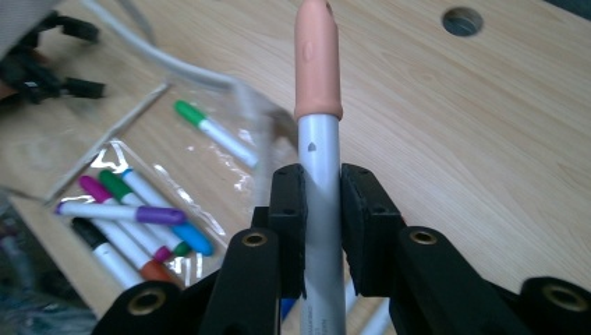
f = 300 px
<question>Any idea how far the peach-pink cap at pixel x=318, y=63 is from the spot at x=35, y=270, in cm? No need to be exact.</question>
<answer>Approximately 39cm</answer>
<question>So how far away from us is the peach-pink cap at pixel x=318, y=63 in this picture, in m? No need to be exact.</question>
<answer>Approximately 0.11m</answer>
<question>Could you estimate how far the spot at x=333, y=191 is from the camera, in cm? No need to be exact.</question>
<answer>Approximately 10cm</answer>
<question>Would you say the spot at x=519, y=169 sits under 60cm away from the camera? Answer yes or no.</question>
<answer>Yes</answer>
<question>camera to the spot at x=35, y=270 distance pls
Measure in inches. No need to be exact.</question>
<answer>Approximately 13in</answer>
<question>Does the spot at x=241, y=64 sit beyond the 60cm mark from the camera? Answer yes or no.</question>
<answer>No</answer>
